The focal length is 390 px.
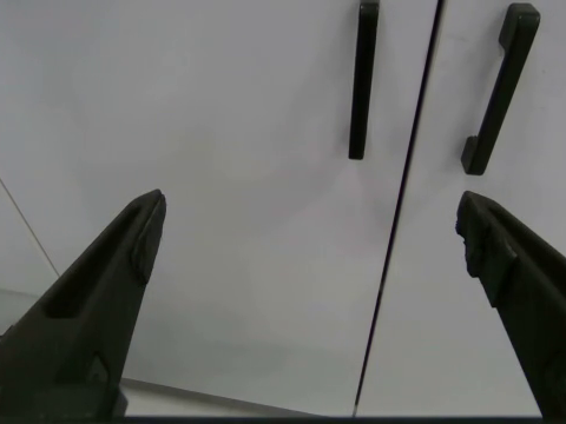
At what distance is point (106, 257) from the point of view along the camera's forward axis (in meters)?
0.09

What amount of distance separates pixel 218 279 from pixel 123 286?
12.94 inches

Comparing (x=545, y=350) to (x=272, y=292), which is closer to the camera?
(x=545, y=350)

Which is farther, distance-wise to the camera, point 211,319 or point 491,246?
point 211,319

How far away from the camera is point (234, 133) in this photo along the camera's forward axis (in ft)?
1.00

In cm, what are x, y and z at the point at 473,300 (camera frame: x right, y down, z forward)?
(17.2, 8.1, 34.3)

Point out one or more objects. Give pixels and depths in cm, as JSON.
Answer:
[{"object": "white cabinet doors", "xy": [265, 176], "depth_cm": 32.3}]

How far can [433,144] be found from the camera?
265mm

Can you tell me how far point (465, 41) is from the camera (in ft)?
0.73

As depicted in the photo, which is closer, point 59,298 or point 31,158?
point 59,298

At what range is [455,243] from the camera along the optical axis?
310mm

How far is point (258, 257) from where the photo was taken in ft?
1.24

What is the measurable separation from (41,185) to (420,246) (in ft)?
1.23

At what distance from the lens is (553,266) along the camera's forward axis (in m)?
0.09

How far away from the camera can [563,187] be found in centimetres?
26.3

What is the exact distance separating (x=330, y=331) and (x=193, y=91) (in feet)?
0.93

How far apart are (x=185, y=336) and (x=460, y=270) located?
34.5cm

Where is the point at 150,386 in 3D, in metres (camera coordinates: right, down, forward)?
(-0.210, 0.277, 0.603)
